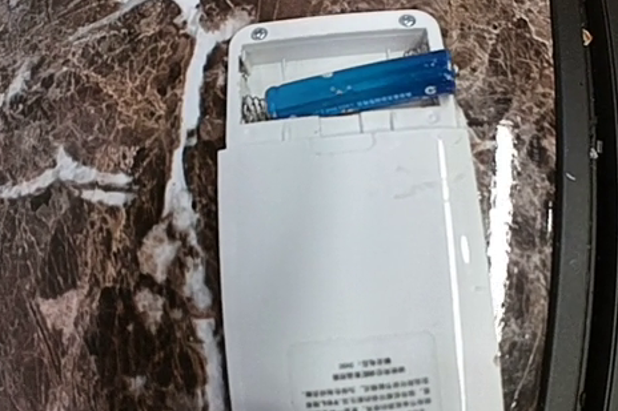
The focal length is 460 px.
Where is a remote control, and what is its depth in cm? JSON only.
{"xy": [348, 307], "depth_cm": 8.7}
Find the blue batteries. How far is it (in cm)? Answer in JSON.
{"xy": [361, 84], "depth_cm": 9.7}
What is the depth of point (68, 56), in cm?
11.6
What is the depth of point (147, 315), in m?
0.10
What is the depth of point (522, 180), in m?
0.11
